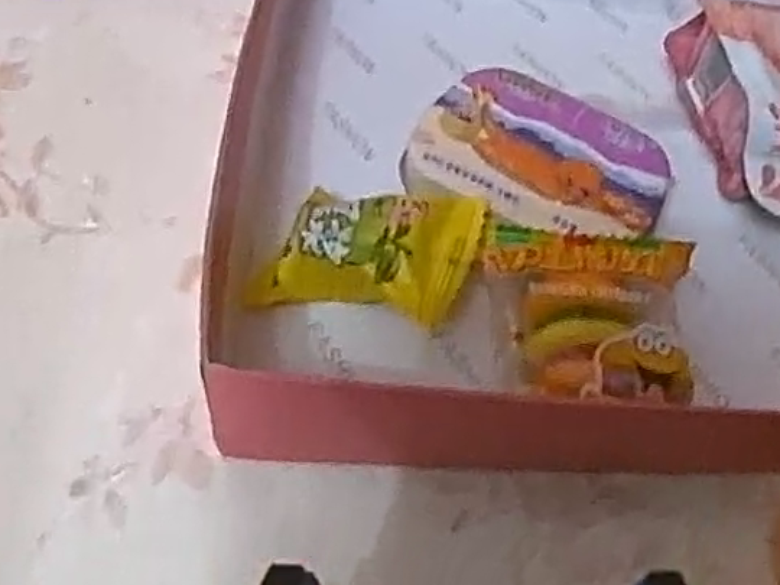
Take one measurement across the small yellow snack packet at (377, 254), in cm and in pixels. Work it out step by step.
Actual size: about 3.8 cm
Opposite edges: (285, 243), (471, 266)
Size in pixels = sqrt((471 - 285)^2 + (266 - 243)^2) = 187 px
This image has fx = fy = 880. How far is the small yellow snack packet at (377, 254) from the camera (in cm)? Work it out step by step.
Distance = focal length * actual size / size in pixels = 880 * 3.8 / 187 = 17.9 cm
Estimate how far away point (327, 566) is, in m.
0.159
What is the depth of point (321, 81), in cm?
22.9
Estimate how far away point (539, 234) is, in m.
0.185
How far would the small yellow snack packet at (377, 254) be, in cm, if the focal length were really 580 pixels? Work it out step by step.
Distance = focal length * actual size / size in pixels = 580 * 3.8 / 187 = 11.8 cm
